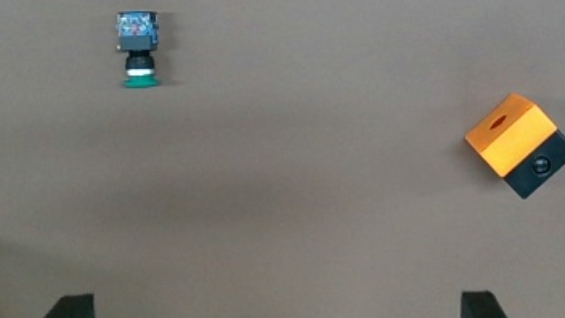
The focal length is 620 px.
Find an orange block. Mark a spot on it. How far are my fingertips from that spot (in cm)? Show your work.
Where the fingertips would meet: at (278, 304), depth ≈ 16.4 cm
Orange block: at (517, 124), depth ≈ 59.5 cm
Ahead = object depth - fingertip depth = 59.5 - 16.4 = 43.1 cm
Right of the fingertips ≈ 20.0 cm
Down from the fingertips ≈ -1.5 cm
Straight-line distance = √(ahead² + right² + down²) = √(43.1² + 20.0² + (-1.5)²) = 47.5 cm
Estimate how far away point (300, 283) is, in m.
0.70
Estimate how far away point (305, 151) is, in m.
0.68
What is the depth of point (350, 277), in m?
0.70
